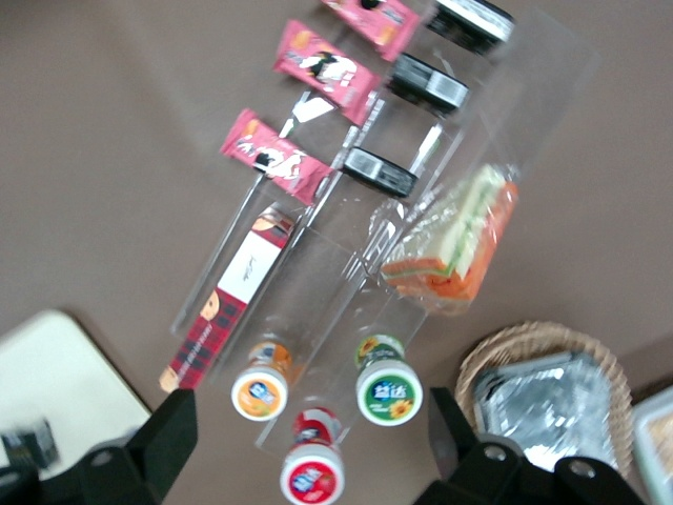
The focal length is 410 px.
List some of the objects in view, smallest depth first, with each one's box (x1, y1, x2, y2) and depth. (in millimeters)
- wrapped sandwich: [382, 164, 517, 308]; 292 mm
- small black object: [427, 0, 514, 55]; 368 mm
- small black object: [387, 54, 469, 114]; 376 mm
- small black object: [342, 148, 417, 198]; 391 mm
- pink snack package: [321, 0, 420, 61]; 439 mm
- pink snack package: [273, 20, 381, 126]; 441 mm
- pink snack package: [221, 109, 333, 205]; 459 mm
- clear plastic package: [474, 352, 617, 471]; 523 mm
- round wicker basket: [455, 322, 633, 479]; 553 mm
- clear plastic tray: [174, 11, 595, 457]; 562 mm
- small black object: [0, 419, 59, 469]; 578 mm
- white tray: [0, 310, 149, 480]; 581 mm

